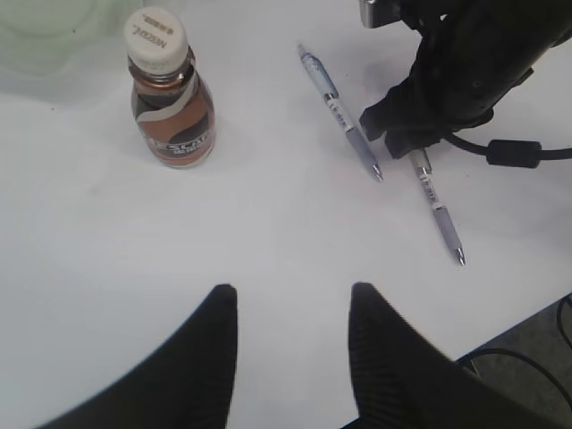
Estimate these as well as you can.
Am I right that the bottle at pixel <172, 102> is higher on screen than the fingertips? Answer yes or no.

Yes

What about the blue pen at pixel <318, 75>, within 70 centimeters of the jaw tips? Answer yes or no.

Yes

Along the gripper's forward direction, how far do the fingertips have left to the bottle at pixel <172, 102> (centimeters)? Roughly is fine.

18 centimeters

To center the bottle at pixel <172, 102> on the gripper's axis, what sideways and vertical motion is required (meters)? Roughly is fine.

Left by 0.08 meters / up by 0.03 meters

